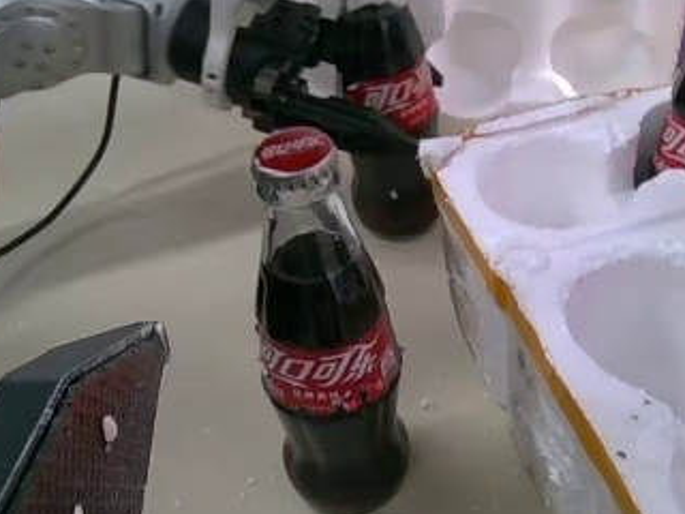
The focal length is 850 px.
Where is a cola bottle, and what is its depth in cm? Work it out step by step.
Pixel: (330, 352)
Edge pixels: (259, 328), (389, 315)
Apparent span = sqrt((389 - 259)**2 + (328 - 315)**2) = 131 px
Physical span ~ 4.8 cm
Distance = focal length * physical span / apparent span = 850 * 4.8 / 131 = 31.1 cm
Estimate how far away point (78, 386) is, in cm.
7.6
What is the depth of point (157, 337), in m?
0.101
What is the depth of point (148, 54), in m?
0.443
